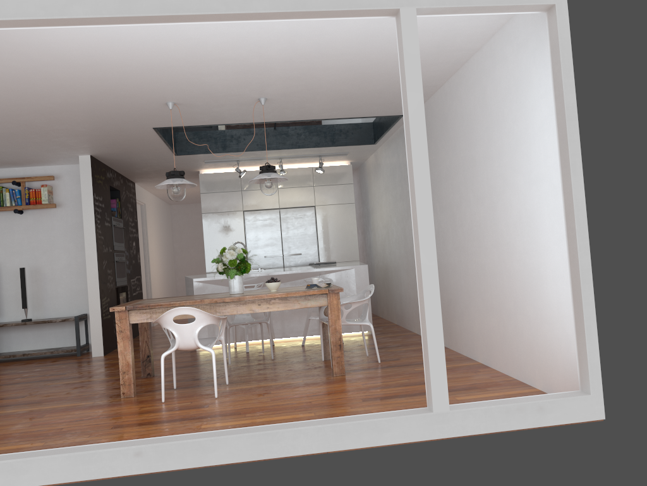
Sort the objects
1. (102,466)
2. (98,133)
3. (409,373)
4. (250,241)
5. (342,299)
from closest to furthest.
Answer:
(102,466) → (409,373) → (342,299) → (98,133) → (250,241)

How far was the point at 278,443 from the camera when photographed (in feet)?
9.39

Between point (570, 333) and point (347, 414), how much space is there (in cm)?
144

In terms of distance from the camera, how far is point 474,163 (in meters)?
4.60

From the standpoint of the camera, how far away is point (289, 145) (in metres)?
7.58

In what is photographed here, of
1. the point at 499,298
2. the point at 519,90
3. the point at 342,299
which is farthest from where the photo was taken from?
the point at 342,299

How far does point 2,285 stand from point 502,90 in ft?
21.8

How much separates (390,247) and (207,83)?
397 cm

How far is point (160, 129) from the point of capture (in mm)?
6207

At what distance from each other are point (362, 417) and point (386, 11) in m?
2.11

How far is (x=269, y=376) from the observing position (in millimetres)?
4896

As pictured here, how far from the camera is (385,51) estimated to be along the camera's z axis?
4.22m

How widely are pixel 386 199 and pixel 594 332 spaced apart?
4.89m

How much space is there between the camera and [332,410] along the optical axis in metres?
3.67

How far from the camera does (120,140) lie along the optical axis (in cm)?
635

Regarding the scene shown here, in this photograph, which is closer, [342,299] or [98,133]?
[342,299]

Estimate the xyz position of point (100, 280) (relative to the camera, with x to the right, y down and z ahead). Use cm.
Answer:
(-279, 47, 701)

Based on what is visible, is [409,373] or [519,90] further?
[409,373]

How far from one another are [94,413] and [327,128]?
191 inches

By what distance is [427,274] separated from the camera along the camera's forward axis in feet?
9.44

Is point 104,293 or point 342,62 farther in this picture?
point 104,293

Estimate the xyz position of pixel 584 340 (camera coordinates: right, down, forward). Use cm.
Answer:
(138, 51, 297)

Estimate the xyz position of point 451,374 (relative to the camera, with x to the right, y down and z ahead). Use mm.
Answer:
(1014, 1039, 4441)
